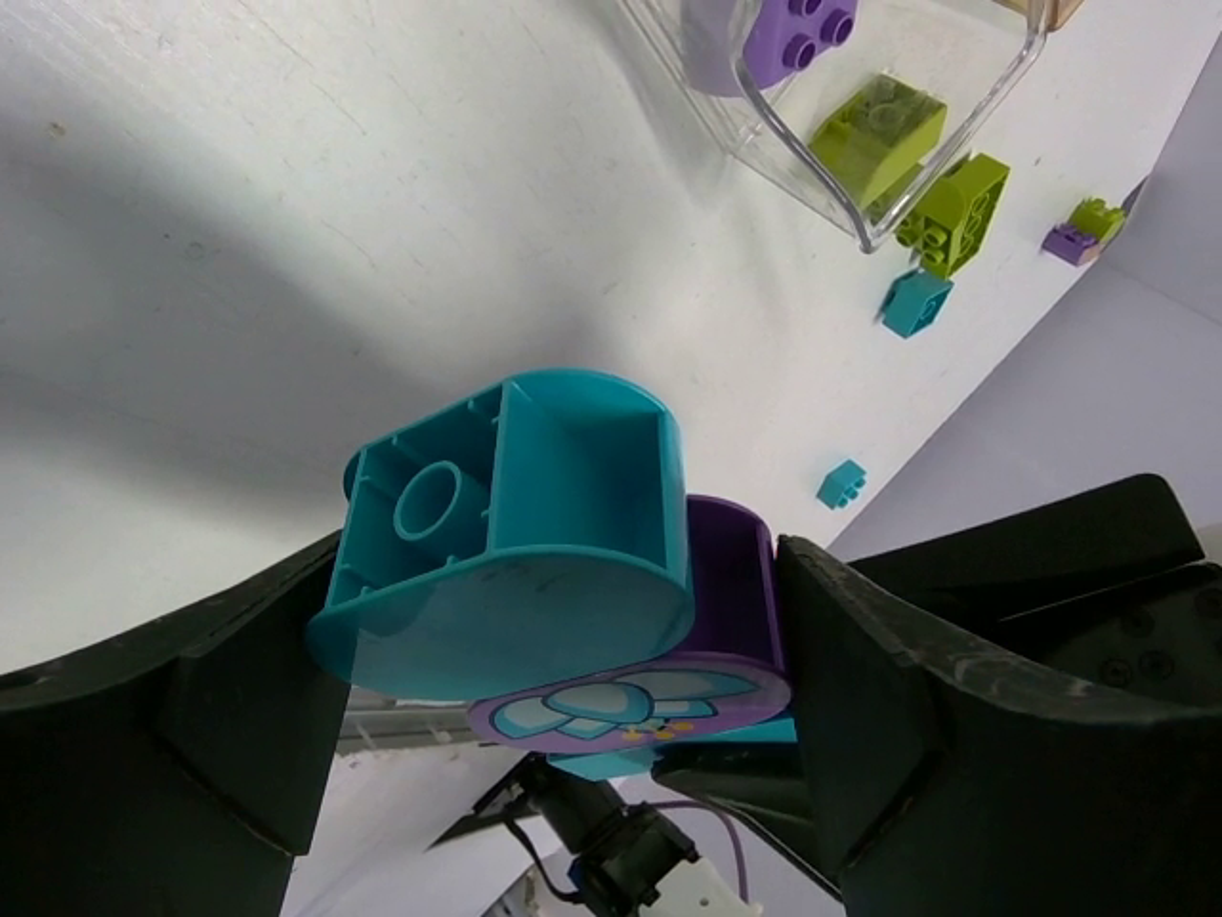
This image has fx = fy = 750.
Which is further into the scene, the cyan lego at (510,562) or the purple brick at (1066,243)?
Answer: The purple brick
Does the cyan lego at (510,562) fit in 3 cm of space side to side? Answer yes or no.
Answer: No
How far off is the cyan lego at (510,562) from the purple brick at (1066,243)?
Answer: Approx. 0.683 m
